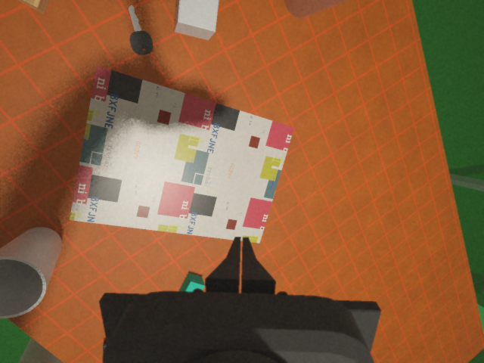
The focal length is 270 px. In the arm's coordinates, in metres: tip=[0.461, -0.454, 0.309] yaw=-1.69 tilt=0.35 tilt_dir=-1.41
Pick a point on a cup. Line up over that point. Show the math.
Cup: at (23, 277)
Spot straight below the gripper: (188, 167)
Gap right in the image ≈ -0.211 m
Gap up in the image ≈ -0.123 m
Image right, in the arm's axes = (cos(yaw), sin(yaw)) = (cos(-1.69), sin(-1.69)) = (-0.119, -0.993)
Image up, in the arm's axes = (-sin(yaw), cos(yaw)) = (0.993, -0.119)
Move = gap right × image right + gap up × image up = -0.211 × (-0.119, -0.993) + (-0.123) × (0.993, -0.119) = (-0.097, 0.224) m
New position = tip + move = (0.461, -0.454) + (-0.097, 0.224) = (0.364, -0.230) m
Distance to move = √((-0.097)² + 0.224²) = 0.244 m
Lined up to begin with (within 0.02 m)? 0.244 ≥ 0.02, so no
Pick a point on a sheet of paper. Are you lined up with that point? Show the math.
Sheet of paper: at (175, 162)
Spot straight below the gripper: (188, 167)
Gap right in the image ≈ -0.017 m
Gap up in the image ≈ 0.009 m
Image right, in the arm's axes = (cos(yaw), sin(yaw)) = (cos(-1.69), sin(-1.69)) = (-0.119, -0.993)
Image up, in the arm's axes = (-sin(yaw), cos(yaw)) = (0.993, -0.119)
Move = gap right × image right + gap up × image up = -0.017 × (-0.119, -0.993) + 0.009 × (0.993, -0.119) = (0.011, 0.016) m
New position = tip + move = (0.461, -0.454) + (0.011, 0.016) = (0.472, -0.438) m
Distance to move = √(0.011² + 0.016²) = 0.019 m
Lined up (within 0.02 m)? 0.019 < 0.02, so yes
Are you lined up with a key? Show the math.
Key: at (139, 36)
Spot straight below the gripper: (188, 167)
Gap right in the image ≈ -0.058 m
Gap up in the image ≈ 0.173 m
Image right, in the arm's axes = (cos(yaw), sin(yaw)) = (cos(-1.69), sin(-1.69)) = (-0.119, -0.993)
Image up, in the arm's axes = (-sin(yaw), cos(yaw)) = (0.993, -0.119)
Move = gap right × image right + gap up × image up = -0.058 × (-0.119, -0.993) + 0.173 × (0.993, -0.119) = (0.179, 0.037) m
New position = tip + move = (0.461, -0.454) + (0.179, 0.037) = (0.640, -0.417) m
Distance to move = √(0.179² + 0.037²) = 0.183 m
Lined up (within 0.02 m)? 0.183 ≥ 0.02, so no
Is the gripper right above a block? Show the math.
Block: at (192, 283)
Spot straight below the gripper: (188, 167)
Gap right in the image ≈ 0.000 m
Gap up in the image ≈ -0.182 m
Image right, in the arm's axes = (cos(yaw), sin(yaw)) = (cos(-1.69), sin(-1.69)) = (-0.119, -0.993)
Image up, in the arm's axes = (-sin(yaw), cos(yaw)) = (0.993, -0.119)
Move = gap right × image right + gap up × image up = 0.000 × (-0.119, -0.993) + (-0.182) × (0.993, -0.119) = (-0.181, 0.022) m
New position = tip + move = (0.461, -0.454) + (-0.181, 0.022) = (0.280, -0.432) m
Distance to move = √((-0.181)² + 0.022²) = 0.182 m
Lined up (within 0.02 m)? 0.182 ≥ 0.02, so no
